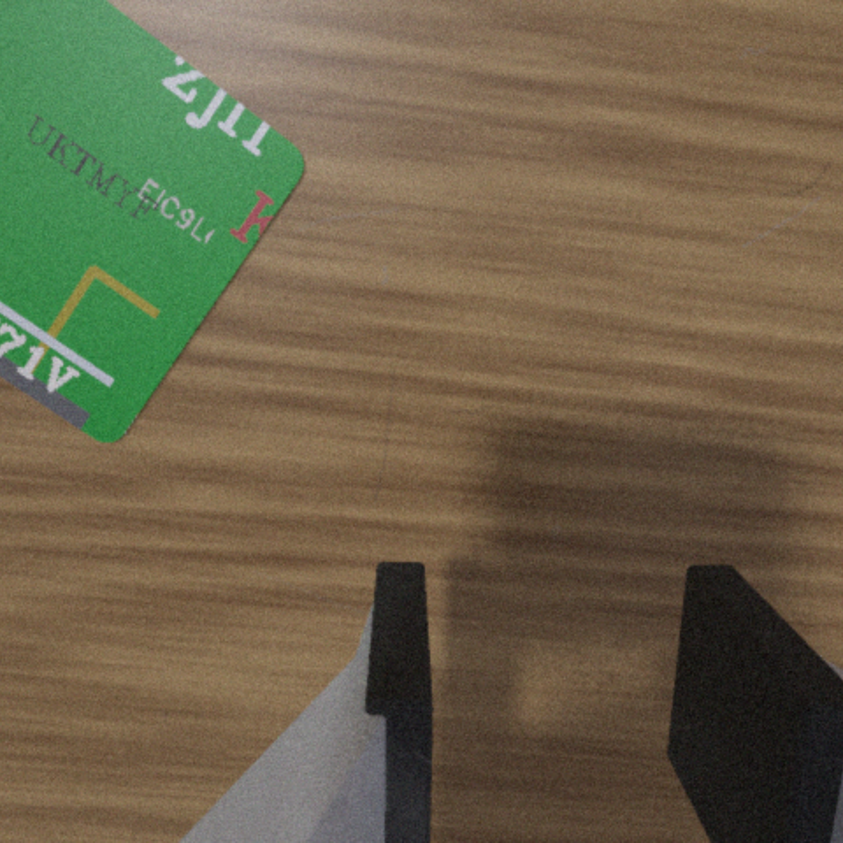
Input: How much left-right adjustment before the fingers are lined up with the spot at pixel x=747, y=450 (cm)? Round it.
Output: Right: 4 cm.
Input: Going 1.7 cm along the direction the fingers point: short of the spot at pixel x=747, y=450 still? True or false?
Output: True.
